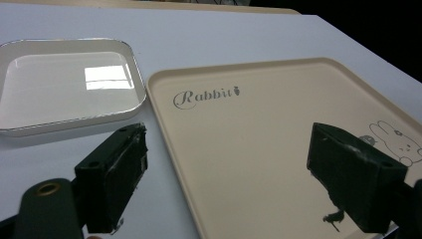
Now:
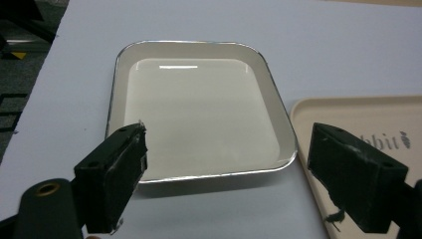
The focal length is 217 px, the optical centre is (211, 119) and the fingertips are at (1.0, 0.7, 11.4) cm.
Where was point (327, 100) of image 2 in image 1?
[180, 70]
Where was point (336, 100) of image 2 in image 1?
[187, 70]
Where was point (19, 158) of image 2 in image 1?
out of view
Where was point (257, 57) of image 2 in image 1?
[125, 47]
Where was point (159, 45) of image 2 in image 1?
[39, 43]
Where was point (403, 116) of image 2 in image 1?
[238, 77]
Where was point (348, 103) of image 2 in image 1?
[197, 71]
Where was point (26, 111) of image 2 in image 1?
out of view
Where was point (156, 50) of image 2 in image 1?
[36, 48]
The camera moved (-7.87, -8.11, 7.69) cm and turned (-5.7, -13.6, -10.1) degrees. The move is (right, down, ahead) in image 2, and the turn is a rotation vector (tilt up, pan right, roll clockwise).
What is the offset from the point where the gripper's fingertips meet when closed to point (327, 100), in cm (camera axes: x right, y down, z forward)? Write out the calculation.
Same point in image 1: (180, 70)
Lens distortion: small
Corrected for the turn = (180, 70) rotated by (5.7, 13.6, 10.1) degrees = (243, 47)
Shift in x = 243 - 327 = -84 px
Pixels from centre = 243 - 211 = 32 px
Depth = (focal length * move right - pixels from centre * move ahead) / shift = (217 * (-7.87) - 32 * 7.69) / (-84) = (-1707.79 - 246.08) / (-84) = -1953.87 / (-84) = 23.3 cm
Right of the camera ~ 12.7 cm
Down from the camera ~ -2.1 cm
Offset = (right, down, depth) - fingertips = (12.7, -2.1, 23.3) - (1.0, 0.7, 11.4) = (11.7, -2.8, 11.9) cm
Between the fingers? no
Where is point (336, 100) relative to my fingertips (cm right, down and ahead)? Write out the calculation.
Same point in image 1: (187, 70)
Lens distortion: small
Corrected for the turn = (187, 70) rotated by (5.7, 13.6, 10.1) degrees = (250, 47)
Shift in x = 250 - 336 = -86 px
Pixels from centre = 250 - 211 = 39 px
Depth = (focal length * move right - pixels from centre * move ahead) / shift = (217 * (-7.87) - 39 * 7.69) / (-86) = (-1707.79 - 299.91) / (-86) = -2007.7 / (-86) = 23.3 cm
Right of the camera ~ 13.6 cm
Down from the camera ~ -2.1 cm
Offset = (right, down, depth) - fingertips = (13.6, -2.1, 23.3) - (1.0, 0.7, 11.4) = (12.6, -2.8, 11.9) cm
Between the fingers? no
